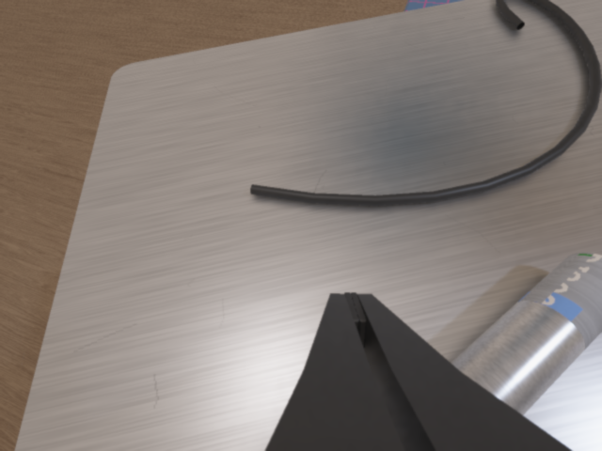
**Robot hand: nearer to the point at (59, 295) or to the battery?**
Closer one's the battery.

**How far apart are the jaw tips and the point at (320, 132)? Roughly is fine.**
The fingertips are 10 cm from the point at (320, 132).

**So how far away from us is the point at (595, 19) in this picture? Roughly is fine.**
The camera is 22 cm from the point at (595, 19).

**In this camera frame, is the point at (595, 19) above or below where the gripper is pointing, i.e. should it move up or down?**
Camera frame says up.

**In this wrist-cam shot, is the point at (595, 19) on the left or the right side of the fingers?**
Looks like right.

